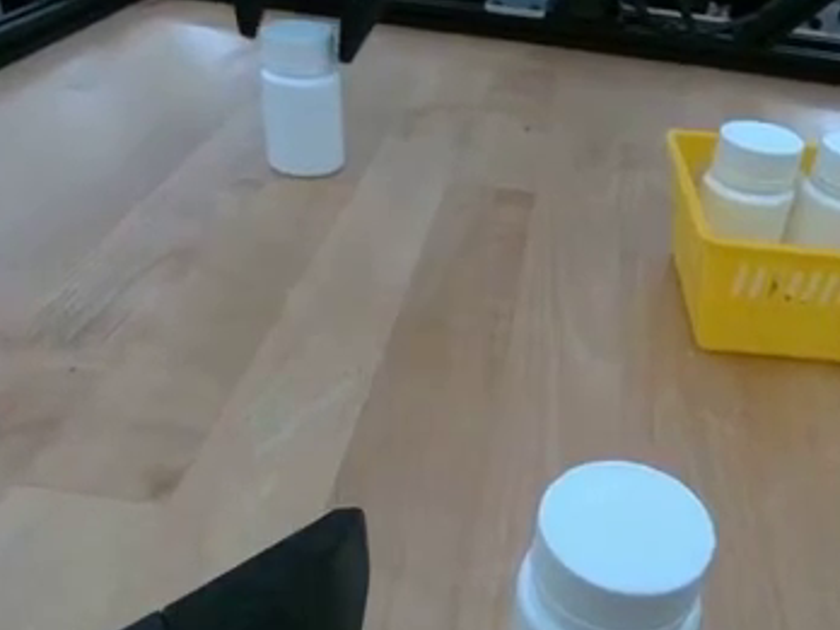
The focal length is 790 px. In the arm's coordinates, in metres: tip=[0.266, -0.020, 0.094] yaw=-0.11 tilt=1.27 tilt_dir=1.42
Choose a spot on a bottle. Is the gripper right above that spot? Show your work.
Bottle: at (609, 580)
Where the gripper would land: below the picture
Gap right in the picture ≈ 0.008 m
Gap up in the picture ≈ 0.019 m
Picture right, in the arm's axes = (cos(yaw), sin(yaw)) = (cos(-0.11), sin(-0.11)) = (0.994, -0.110)
Picture up, in the arm's axes = (-sin(yaw), cos(yaw)) = (0.110, 0.994)
Move = gap right * picture right + gap up * picture up = 0.008 * (0.994, -0.110) + 0.019 * (0.110, 0.994) = (0.010, 0.018) m
New position = tip + move = (0.266, -0.020) + (0.010, 0.018) = (0.276, -0.002) m
Length of the move = sqrt(0.010^2 + 0.018^2) = 0.021 m
Lined up (within 0.02 m)? 0.021 >= 0.02, so no
